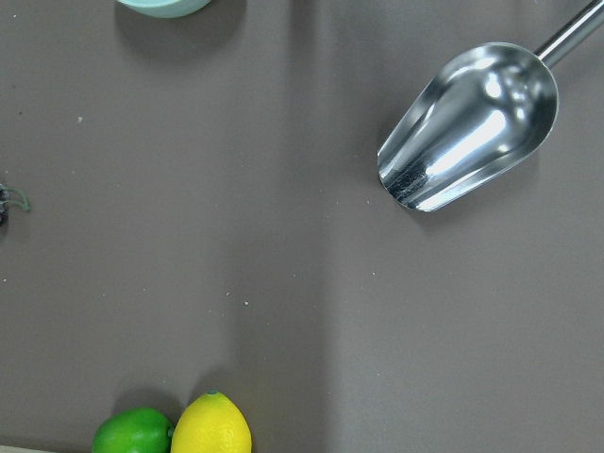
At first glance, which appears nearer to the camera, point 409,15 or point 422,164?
point 422,164

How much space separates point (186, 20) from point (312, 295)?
0.290 meters

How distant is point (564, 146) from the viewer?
1.197 ft

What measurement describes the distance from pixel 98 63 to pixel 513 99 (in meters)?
0.385

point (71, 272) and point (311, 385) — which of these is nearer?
point (311, 385)

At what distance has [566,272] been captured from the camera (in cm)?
36.0

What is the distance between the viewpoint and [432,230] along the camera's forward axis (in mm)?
377

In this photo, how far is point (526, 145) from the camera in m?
0.342

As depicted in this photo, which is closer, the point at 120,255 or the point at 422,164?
the point at 422,164

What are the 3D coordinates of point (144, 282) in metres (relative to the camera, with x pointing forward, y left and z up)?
(0.413, 0.150, -0.055)

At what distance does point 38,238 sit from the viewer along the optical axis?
432mm

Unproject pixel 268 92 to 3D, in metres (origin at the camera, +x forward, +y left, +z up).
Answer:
(0.405, 0.032, 0.123)

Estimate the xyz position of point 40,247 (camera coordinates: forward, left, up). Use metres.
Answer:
(0.432, 0.261, -0.022)

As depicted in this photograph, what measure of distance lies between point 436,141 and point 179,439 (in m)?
0.319

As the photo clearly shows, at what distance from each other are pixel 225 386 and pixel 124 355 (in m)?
0.102

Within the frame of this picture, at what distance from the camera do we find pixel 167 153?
417 millimetres

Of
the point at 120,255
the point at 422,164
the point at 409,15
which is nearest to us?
the point at 422,164

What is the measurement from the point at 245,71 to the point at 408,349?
0.958 feet

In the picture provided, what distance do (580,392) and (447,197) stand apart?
0.192m

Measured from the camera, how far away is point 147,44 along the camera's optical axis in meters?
0.426

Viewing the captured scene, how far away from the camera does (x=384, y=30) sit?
0.392 m

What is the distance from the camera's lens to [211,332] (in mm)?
401

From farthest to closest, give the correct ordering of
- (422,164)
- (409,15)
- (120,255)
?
(120,255) > (409,15) > (422,164)
